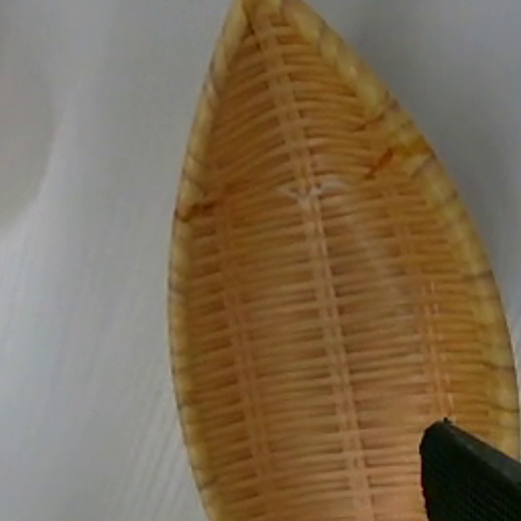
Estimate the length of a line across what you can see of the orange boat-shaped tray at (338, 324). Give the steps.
Physical span: about 10.6 cm
Edges: (176, 378), (505, 324)
Apparent span = sqrt((505 - 176)^2 + (378 - 324)^2) = 333 px
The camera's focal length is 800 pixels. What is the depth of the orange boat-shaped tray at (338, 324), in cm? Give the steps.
Distance from the camera = focal length * physical span / apparent span = 800 * 10.6 / 333 = 25.5 cm
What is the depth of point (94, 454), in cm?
31.6
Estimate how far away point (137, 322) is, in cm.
30.5
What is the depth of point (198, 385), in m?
0.272
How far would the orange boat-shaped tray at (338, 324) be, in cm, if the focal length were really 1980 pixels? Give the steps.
Distance from the camera = focal length * physical span / apparent span = 1980 * 10.6 / 333 = 63.0 cm
